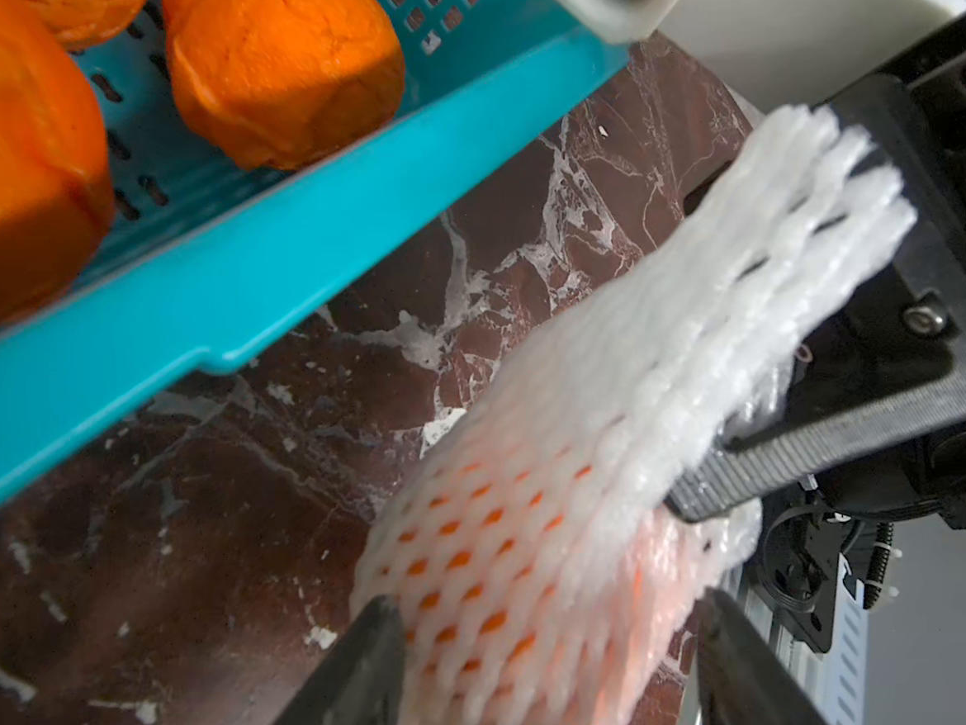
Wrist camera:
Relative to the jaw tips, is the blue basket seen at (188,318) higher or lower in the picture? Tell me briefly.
The blue basket seen at (188,318) is higher in the picture.
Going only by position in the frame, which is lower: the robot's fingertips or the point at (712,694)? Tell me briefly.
In the frame, the point at (712,694) appears lower than the robot's fingertips.
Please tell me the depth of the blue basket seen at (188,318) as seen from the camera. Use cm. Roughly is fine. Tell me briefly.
Close to 7 centimeters.
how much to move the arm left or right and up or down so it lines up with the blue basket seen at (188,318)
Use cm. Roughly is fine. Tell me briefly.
4 centimeters left and 6 centimeters up, roughly.
